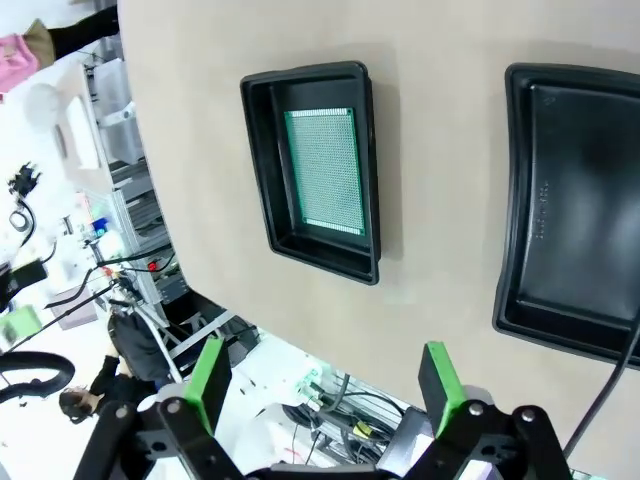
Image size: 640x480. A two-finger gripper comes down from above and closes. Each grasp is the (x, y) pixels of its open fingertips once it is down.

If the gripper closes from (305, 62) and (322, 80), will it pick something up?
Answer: No

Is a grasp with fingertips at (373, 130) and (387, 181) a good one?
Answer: No

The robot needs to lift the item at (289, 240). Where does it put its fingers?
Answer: [[358, 152], [404, 160]]

